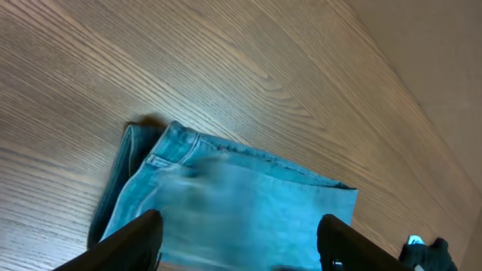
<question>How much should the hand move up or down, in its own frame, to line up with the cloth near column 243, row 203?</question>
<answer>22.1 cm down</answer>
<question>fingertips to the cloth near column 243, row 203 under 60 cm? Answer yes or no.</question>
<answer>yes</answer>
